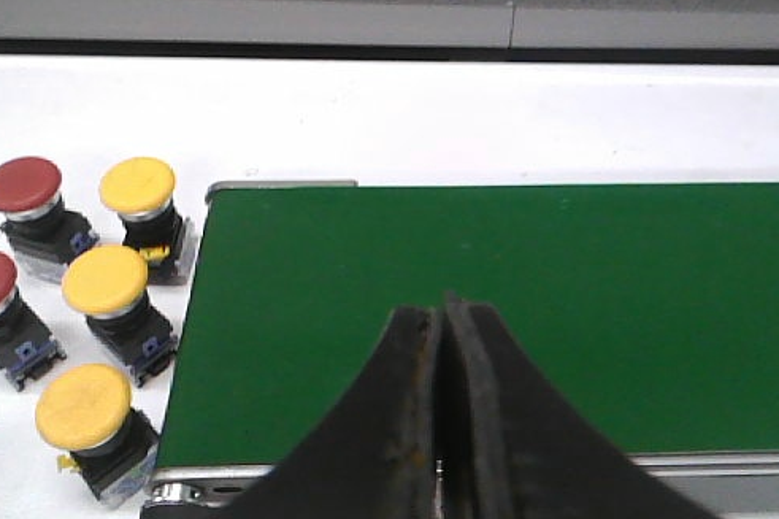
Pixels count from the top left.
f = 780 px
Q1. With scissors working up from the picture's bottom, which of the yellow button at pixel 81,411 or the orange-yellow mushroom-capped button at pixel 107,278 do they reach first?
Options: the orange-yellow mushroom-capped button | the yellow button
A1. the yellow button

Q2. Does the yellow button at pixel 81,411 appear somewhere other than right of the photo's centre?
Options: no | yes
A2. yes

Q3. Does the right half of the photo contain more or less of the orange-yellow mushroom-capped button at pixel 107,278 than the left half?
Options: more | less
A3. less

